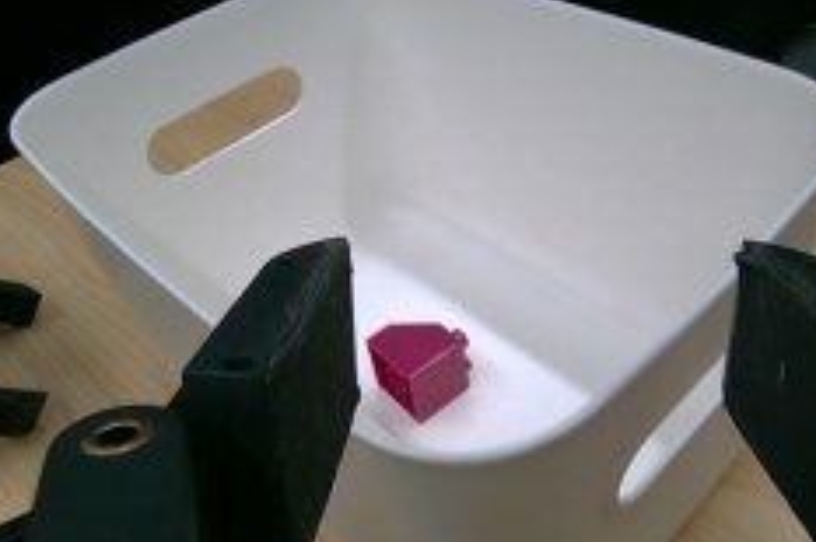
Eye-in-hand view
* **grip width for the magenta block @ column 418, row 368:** 4 cm.
